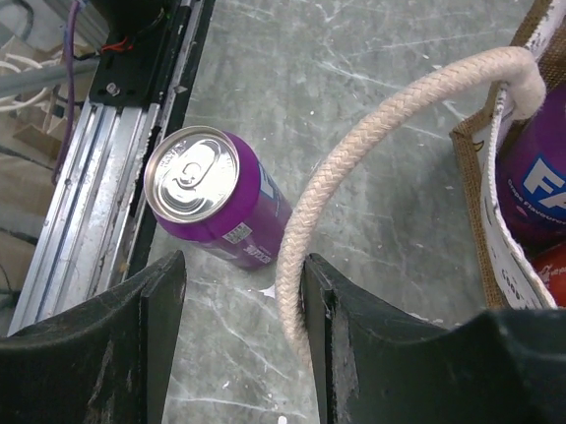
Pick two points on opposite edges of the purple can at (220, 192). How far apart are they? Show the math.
True size ≈ 5.9 cm
Edge pixels: (196, 243), (244, 142)
Size in the image = √((244 − 196)² + (243 − 142)²) = 112 px
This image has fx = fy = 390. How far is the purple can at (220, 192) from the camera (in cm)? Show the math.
Depth = focal length × true size / size in the image = 390 × 5.9 / 112 = 20.5 cm
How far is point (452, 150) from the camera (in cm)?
27.9
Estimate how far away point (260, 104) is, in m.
0.34
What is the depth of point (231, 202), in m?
0.19
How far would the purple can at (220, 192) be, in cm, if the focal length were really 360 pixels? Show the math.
Depth = focal length × true size / size in the image = 360 × 5.9 / 112 = 19.0 cm
